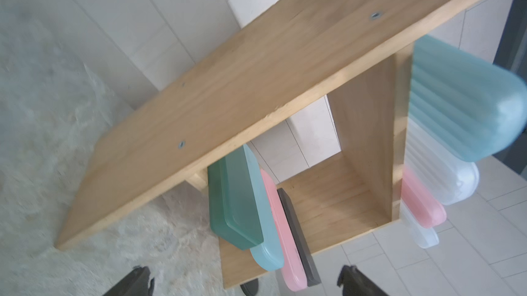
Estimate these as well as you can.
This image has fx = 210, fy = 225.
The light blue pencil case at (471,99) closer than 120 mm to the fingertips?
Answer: Nope.
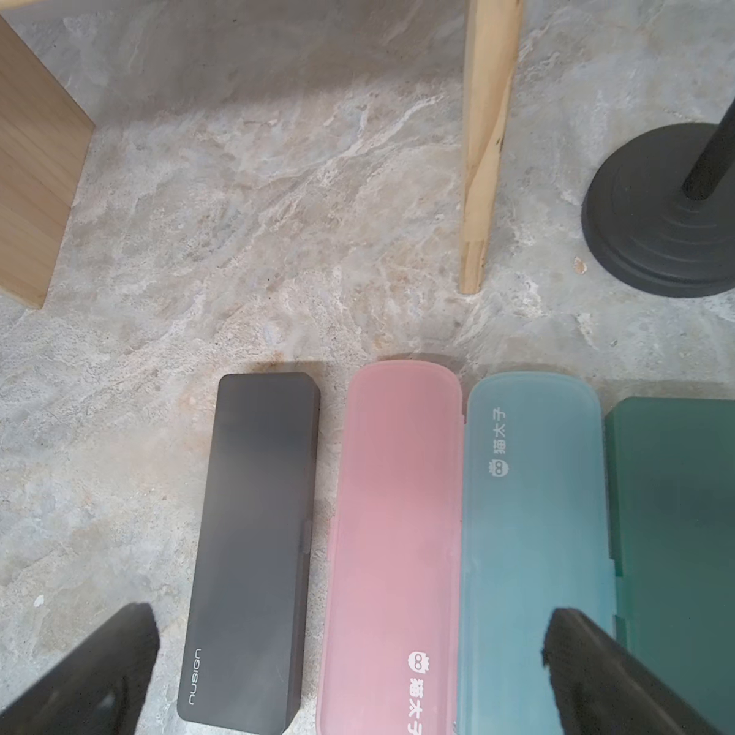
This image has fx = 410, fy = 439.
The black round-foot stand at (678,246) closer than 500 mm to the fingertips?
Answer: Yep.
